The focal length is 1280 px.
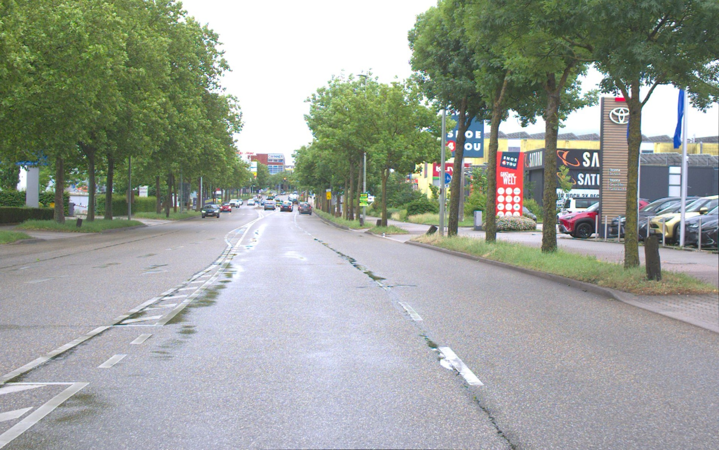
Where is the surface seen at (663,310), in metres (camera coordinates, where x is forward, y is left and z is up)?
(17.65, -4.21, -1.23)

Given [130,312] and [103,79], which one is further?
[103,79]

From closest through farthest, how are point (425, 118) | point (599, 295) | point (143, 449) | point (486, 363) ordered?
point (143, 449) → point (486, 363) → point (599, 295) → point (425, 118)

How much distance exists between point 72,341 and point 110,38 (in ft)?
127

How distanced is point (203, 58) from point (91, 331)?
207 feet

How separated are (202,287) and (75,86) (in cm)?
2853

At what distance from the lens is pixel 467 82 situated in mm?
41458

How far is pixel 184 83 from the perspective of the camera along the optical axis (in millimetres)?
74531

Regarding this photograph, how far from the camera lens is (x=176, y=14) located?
256 ft

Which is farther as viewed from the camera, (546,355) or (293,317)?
(293,317)

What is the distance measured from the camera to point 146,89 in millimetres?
66883

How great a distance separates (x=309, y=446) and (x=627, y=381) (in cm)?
395

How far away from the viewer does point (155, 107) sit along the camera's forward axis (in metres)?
64.2

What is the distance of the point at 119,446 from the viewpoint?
7911mm

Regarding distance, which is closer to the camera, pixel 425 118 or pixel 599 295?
pixel 599 295

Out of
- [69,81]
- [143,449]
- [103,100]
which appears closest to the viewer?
[143,449]

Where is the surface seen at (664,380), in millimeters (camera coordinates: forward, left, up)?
(11018, -2642, -1360)

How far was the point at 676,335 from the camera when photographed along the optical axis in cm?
1460

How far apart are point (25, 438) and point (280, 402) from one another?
217 centimetres

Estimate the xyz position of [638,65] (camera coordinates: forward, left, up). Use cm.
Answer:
(1955, -429, 234)

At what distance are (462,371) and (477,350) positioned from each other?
4.97ft

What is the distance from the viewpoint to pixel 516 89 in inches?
1429

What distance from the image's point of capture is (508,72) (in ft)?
119
